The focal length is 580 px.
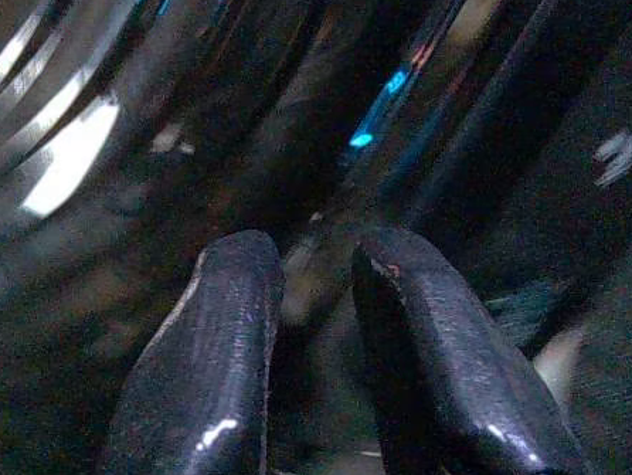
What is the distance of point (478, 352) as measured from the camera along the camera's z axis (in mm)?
65

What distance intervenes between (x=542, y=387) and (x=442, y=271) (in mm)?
19

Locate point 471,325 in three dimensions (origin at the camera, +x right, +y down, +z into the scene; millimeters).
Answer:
(18, 10, 69)

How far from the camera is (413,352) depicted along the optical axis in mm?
69

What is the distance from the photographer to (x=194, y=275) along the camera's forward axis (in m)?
0.077

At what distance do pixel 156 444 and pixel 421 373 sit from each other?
0.030 m

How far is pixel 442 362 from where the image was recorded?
0.212ft

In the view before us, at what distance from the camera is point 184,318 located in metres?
0.069

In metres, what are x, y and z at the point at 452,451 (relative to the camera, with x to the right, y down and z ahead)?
(0.014, 0.022, 0.061)

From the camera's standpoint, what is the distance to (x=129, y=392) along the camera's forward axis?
0.063m

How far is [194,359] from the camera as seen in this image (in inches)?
2.49

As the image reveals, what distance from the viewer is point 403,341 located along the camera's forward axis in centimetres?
7.2

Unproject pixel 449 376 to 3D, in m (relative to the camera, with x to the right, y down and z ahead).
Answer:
(0.014, 0.015, 0.063)

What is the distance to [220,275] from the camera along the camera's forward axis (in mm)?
75

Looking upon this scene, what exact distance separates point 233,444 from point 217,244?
3.5 cm
